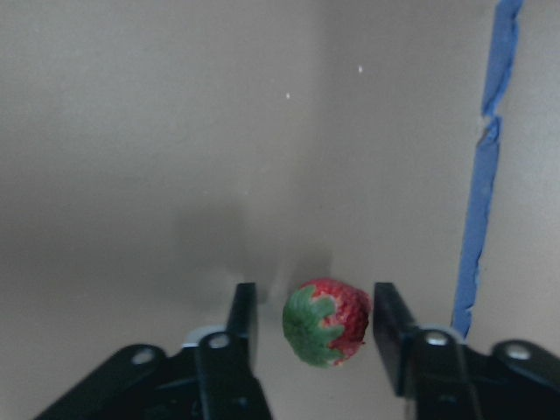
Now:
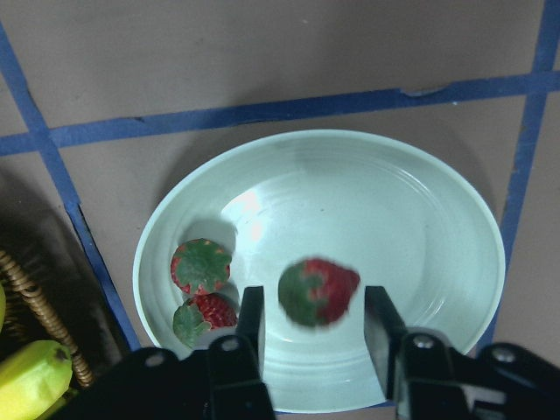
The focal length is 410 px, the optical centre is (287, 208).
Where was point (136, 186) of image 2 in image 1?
out of view
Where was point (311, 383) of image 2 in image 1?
out of view
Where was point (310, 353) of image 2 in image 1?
out of view
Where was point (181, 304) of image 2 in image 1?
out of view
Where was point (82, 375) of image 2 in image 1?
out of view
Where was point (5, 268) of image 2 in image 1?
out of view
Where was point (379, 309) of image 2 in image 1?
on the gripper
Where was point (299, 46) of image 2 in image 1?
out of view
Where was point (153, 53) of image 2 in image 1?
out of view
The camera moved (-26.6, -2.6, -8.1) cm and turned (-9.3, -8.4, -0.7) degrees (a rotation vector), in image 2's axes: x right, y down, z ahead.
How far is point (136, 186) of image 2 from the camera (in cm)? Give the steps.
In image 1: out of view, so can't triangulate
Depth ≈ 21.4 cm
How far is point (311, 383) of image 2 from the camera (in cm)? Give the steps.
In image 1: out of view, so can't triangulate
Depth ≈ 27.4 cm
